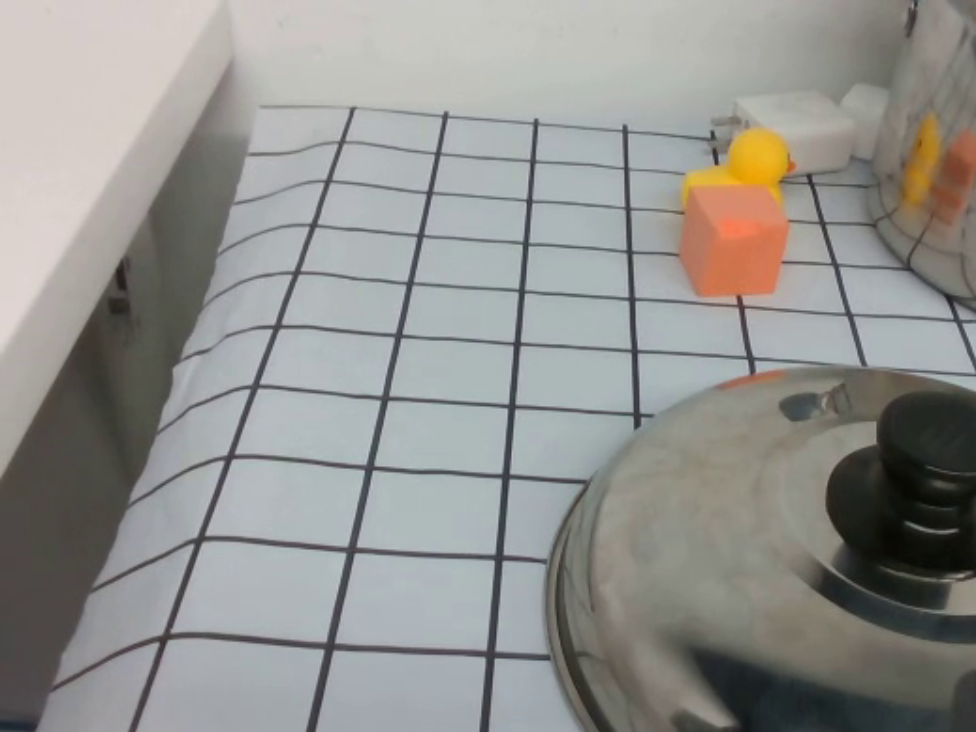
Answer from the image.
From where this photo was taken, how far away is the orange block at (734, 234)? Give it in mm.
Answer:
481 mm
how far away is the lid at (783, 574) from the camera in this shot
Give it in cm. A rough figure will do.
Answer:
31 cm
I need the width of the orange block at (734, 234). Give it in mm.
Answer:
47 mm
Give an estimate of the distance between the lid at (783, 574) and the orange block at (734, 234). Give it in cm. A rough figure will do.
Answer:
21 cm
